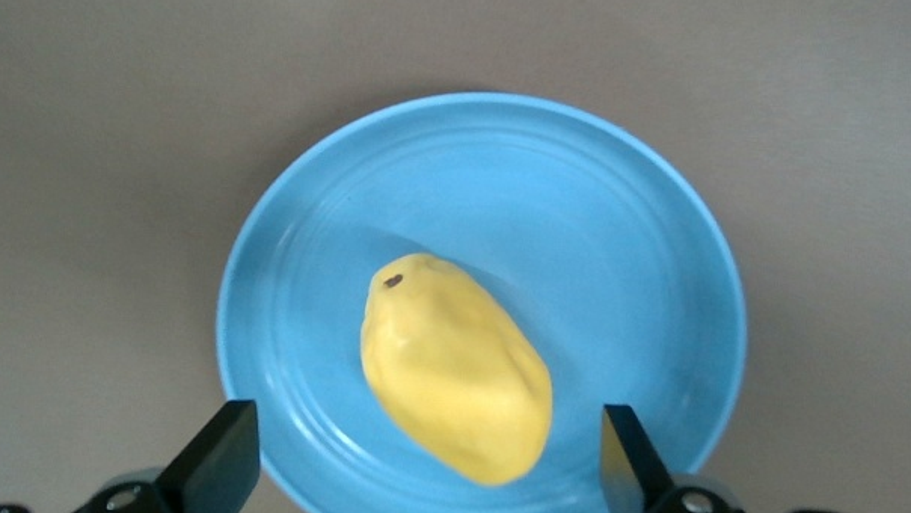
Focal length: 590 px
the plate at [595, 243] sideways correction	2.3 inches right
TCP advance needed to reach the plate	2.5 inches
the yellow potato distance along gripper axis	0.7 inches
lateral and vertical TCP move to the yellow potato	0.2 inches right, 0.2 inches up
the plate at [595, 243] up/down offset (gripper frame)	1.5 inches up
